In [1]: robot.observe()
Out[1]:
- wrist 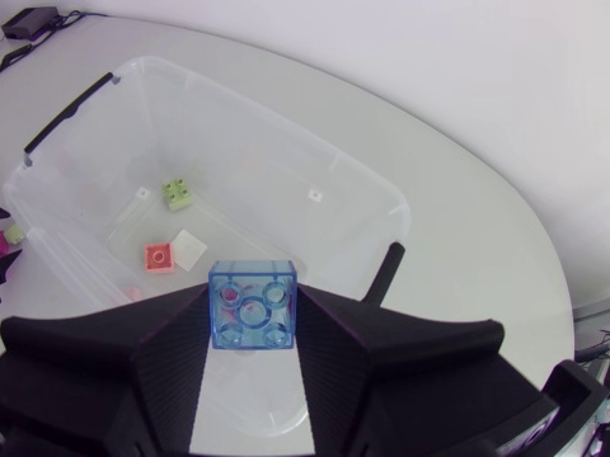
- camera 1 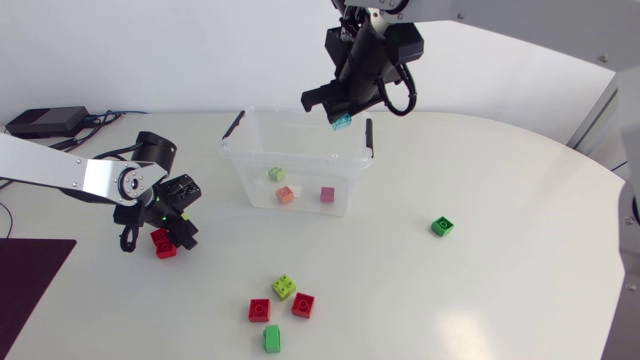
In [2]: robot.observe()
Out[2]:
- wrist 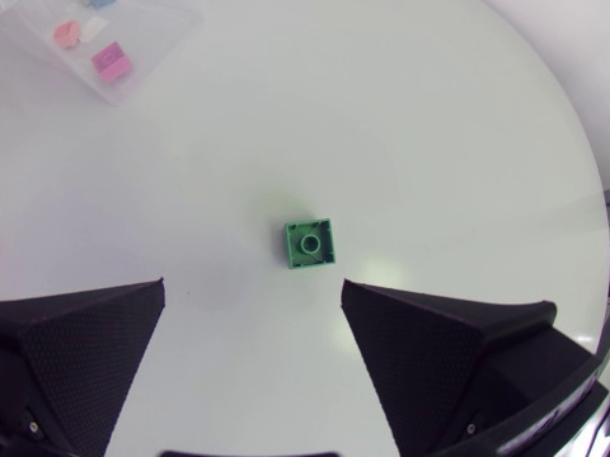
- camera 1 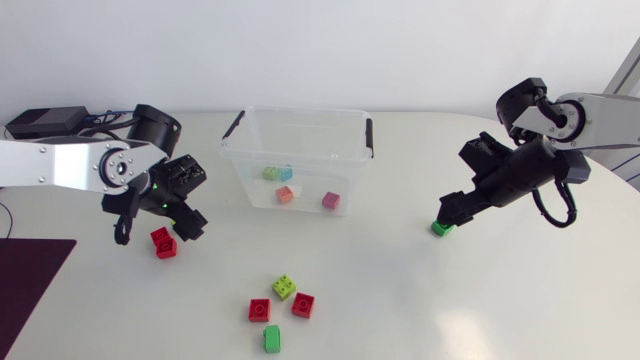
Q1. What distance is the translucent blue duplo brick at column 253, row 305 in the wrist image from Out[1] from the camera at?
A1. about 9.7cm

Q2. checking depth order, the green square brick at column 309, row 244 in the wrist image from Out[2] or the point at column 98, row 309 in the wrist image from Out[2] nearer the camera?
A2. the point at column 98, row 309 in the wrist image from Out[2]

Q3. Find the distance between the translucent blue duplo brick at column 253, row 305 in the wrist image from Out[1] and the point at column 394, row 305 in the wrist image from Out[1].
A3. about 31.1cm

